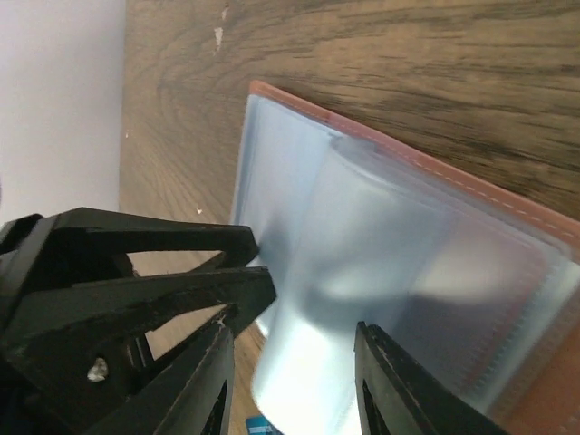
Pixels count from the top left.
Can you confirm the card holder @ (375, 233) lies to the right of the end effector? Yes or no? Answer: yes
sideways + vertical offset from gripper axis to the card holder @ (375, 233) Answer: right by 2.1 cm, then up by 2.8 cm
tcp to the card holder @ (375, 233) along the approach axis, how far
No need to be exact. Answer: ~1 centimetre
